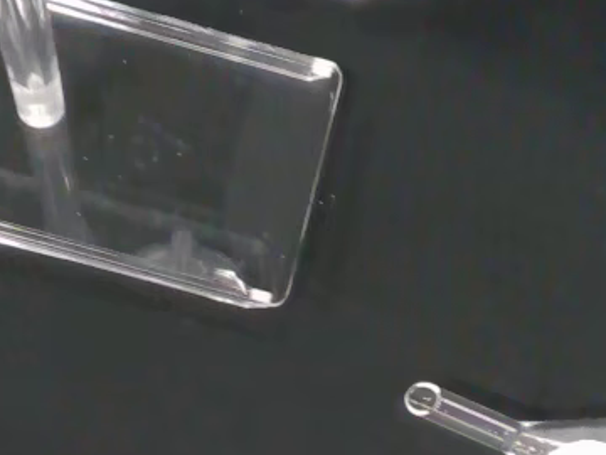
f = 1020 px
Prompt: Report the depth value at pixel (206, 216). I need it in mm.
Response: ~354 mm

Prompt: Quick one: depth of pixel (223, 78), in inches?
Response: ~14.7 in

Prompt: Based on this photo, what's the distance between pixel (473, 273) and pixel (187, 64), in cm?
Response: ~12.7 cm

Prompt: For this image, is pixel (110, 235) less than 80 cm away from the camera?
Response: Yes

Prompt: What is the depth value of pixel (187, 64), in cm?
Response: ~37.3 cm

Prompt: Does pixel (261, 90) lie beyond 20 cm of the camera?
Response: Yes

